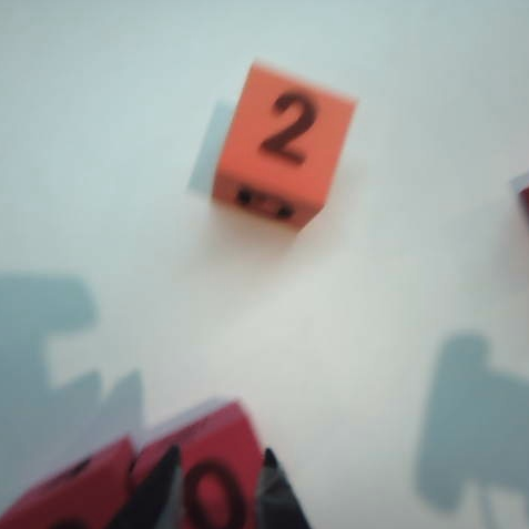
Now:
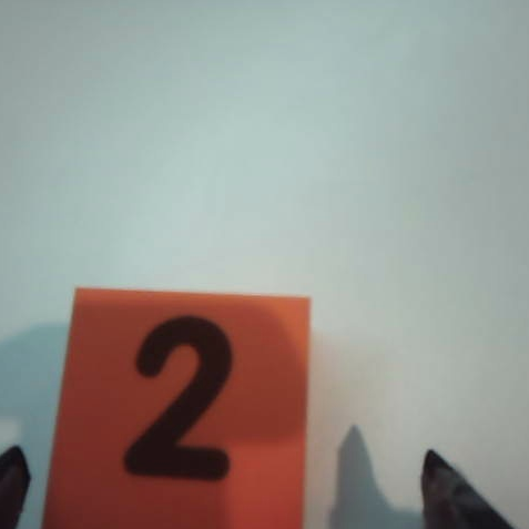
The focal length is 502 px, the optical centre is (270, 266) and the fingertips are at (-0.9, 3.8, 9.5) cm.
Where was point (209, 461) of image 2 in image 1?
[296, 158]
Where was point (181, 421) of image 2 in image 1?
[287, 138]
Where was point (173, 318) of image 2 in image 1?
[294, 90]
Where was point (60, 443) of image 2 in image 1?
[231, 132]
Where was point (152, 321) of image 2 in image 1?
[284, 89]
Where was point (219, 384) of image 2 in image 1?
[308, 126]
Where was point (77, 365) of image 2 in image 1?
[246, 99]
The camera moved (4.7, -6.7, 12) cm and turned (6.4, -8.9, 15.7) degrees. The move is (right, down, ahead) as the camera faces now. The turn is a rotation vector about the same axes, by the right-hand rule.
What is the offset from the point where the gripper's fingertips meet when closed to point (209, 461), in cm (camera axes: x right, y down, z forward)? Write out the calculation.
Same point in image 1: (296, 158)
Lens distortion: small
Without the rotation = (296, 158) rotated by (-6.4, 8.9, -15.7) degrees = (351, 200)
Shift in y = 200 - 461 = -261 px
Pixels from centre = 200 - 266 = -66 px
Depth = (focal length * move down - pixels from centre * move ahead) / shift = (502 * (-6.7) - (-66) * 12) / (-261) = (-3363.4 - (-792)) / (-261) = -2571.4 / (-261) = 9.9 cm
Right of the camera = (x - centre x) * depth / focal length = (209 - 270) * 9.9 / 502 = -1.2 cm
Down from the camera = (y - centre y) * depth / focal length = (461 - 266) * 9.9 / 502 = 3.8 cm
From the fingertips = (right, down, depth) - fingertips = (-1.2, 3.8, 9.9) - (-0.9, 3.8, 9.5) = (-0.3, 0.0, 0.4) cm
Between the fingers? yes
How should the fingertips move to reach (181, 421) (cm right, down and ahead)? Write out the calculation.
Same point in image 1: (287, 138)
Lens distortion: small
Without the rotation = (287, 138) rotated by (-6.4, 8.9, -15.7) degrees = (336, 184)
Shift in y = 184 - 421 = -237 px
Pixels from centre = 184 - 266 = -82 px
Depth = (focal length * move down - pixels from centre * move ahead) / shift = (502 * (-6.7) - (-82) * 12) / (-237) = (-3363.4 - (-984)) / (-237) = -2379.4 / (-237) = 10.0 cm
Right of the camera = (x - centre x) * depth / focal length = (181 - 270) * 10.0 / 502 = -1.8 cm
Down from the camera = (y - centre y) * depth / focal length = (421 - 266) * 10.0 / 502 = 3.1 cm
From the fingertips = (right, down, depth) - fingertips = (-1.8, 3.1, 10.0) - (-0.9, 3.8, 9.5) = (-0.9, -0.7, 0.5) cm
Between the fingers? maybe
